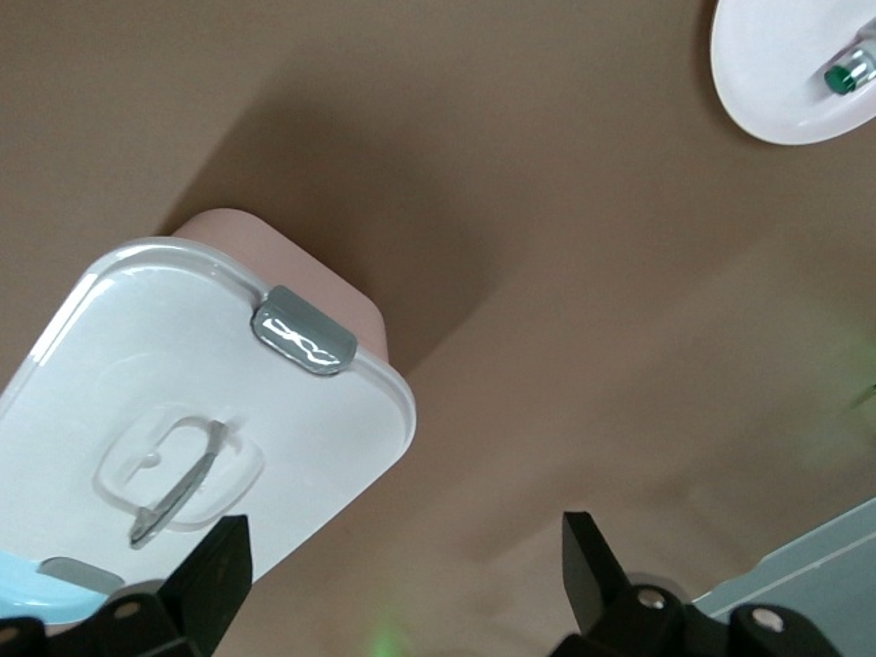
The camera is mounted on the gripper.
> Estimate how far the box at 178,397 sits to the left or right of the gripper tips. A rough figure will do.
left 162 mm
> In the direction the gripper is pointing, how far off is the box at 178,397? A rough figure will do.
~189 mm
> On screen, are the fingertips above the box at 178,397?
no
